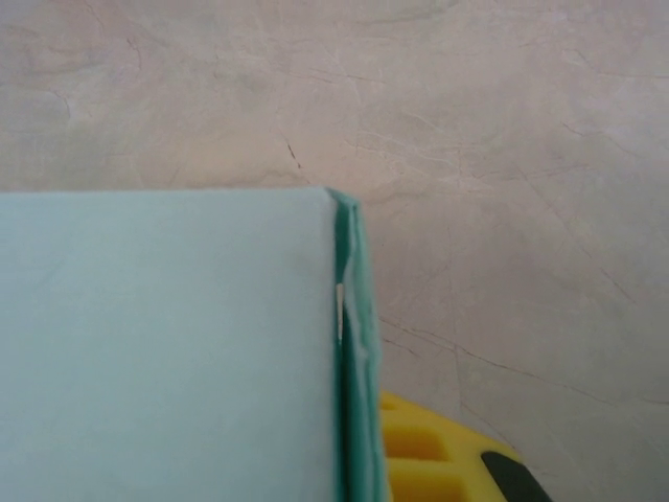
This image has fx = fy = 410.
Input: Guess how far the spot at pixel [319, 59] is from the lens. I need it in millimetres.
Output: 233 millimetres
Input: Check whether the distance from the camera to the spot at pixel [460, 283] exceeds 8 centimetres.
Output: Yes
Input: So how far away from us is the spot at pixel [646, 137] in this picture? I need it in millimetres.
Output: 159 millimetres
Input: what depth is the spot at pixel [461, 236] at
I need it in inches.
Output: 6.0 inches
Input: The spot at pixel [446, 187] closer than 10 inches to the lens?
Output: Yes
